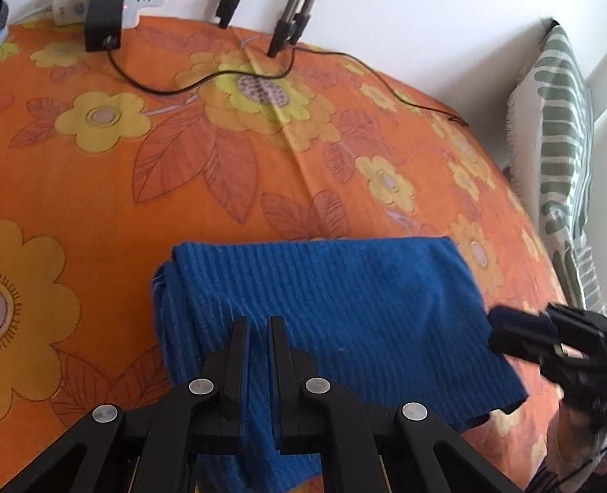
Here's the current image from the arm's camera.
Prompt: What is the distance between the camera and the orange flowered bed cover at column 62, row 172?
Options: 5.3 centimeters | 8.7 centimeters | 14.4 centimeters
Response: 14.4 centimeters

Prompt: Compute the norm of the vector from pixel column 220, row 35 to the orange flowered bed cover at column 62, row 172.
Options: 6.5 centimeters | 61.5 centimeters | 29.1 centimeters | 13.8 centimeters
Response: 29.1 centimeters

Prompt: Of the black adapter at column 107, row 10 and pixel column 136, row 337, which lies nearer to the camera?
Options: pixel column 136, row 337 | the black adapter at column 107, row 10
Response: pixel column 136, row 337

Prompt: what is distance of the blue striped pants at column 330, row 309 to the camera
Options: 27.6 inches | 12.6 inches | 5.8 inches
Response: 5.8 inches

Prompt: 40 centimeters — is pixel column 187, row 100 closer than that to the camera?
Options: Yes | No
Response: Yes

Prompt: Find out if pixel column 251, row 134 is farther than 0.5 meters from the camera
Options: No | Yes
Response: No

